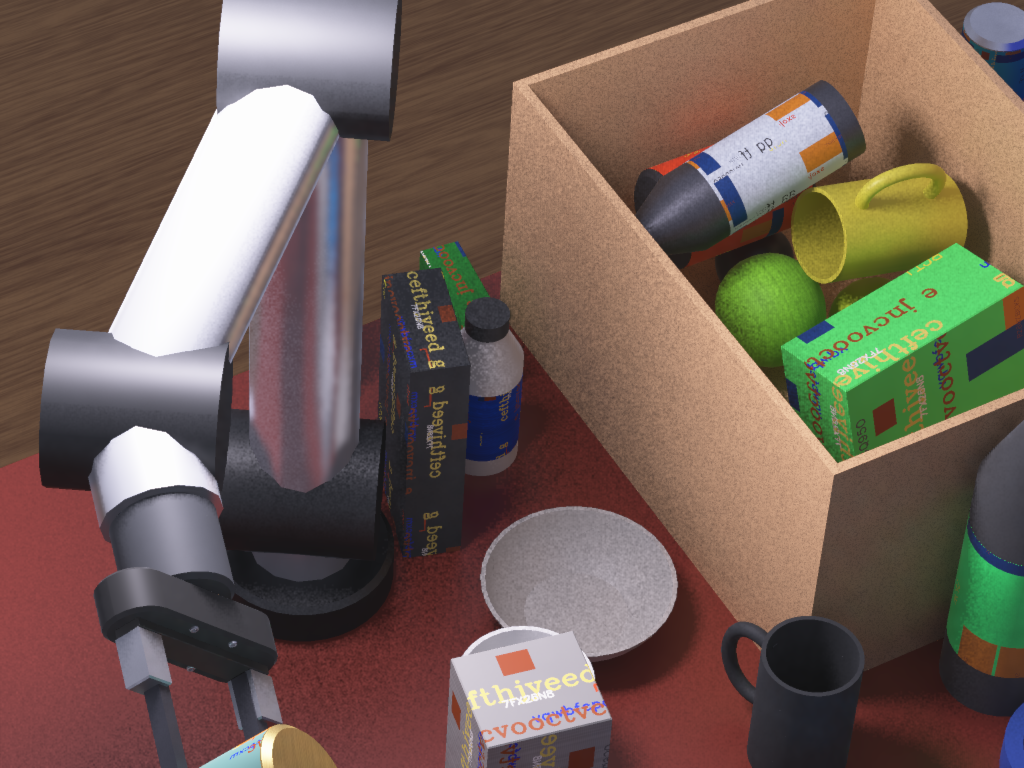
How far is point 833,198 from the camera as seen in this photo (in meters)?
2.587

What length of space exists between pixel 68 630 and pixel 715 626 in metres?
0.428

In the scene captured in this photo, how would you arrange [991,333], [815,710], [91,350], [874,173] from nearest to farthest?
[91,350] < [815,710] < [991,333] < [874,173]

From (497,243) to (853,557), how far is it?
1387 mm

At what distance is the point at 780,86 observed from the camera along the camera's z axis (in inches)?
106.24

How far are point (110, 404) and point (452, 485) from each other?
413 millimetres

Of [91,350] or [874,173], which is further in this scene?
[874,173]

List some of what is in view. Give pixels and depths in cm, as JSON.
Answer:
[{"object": "box", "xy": [423, 411], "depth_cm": 245.1}, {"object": "bottle", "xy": [492, 387], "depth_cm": 254.5}]

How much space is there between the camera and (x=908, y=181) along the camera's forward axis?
8.610 feet

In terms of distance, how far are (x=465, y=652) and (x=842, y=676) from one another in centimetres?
24.3

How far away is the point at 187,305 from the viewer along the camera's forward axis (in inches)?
85.42

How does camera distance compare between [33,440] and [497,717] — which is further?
[33,440]

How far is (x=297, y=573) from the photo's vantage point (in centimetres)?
248.4

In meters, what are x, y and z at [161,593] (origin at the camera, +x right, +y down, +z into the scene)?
(-0.192, 0.115, 2.077)

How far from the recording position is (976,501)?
237.8 centimetres

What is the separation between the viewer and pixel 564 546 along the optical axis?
254.8 centimetres

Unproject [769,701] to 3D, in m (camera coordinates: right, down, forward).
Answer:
(0.162, 0.200, 2.387)

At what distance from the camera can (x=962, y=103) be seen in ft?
8.624
